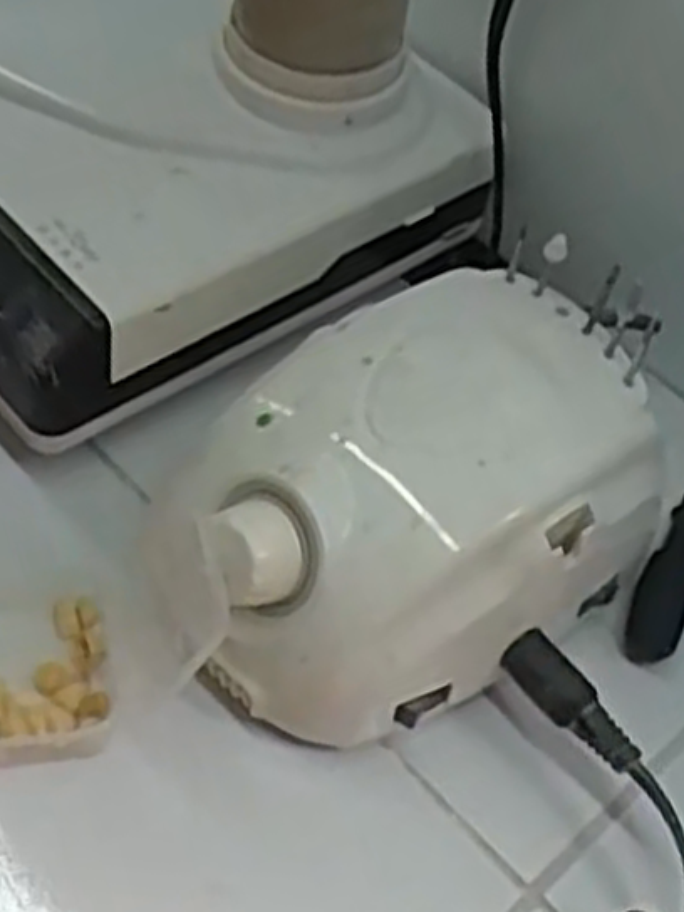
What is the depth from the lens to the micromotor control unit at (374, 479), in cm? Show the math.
Edge pixels: (183, 678), (634, 359)
Physical span across the view: about 16.5 cm
Span in the image = sqrt((634 - 183)^2 + (678 - 359)^2) = 552 px
Focal length: about 1210 px
Depth = focal length * physical span / span in the image = 1210 * 16.5 / 552 = 36.2 cm
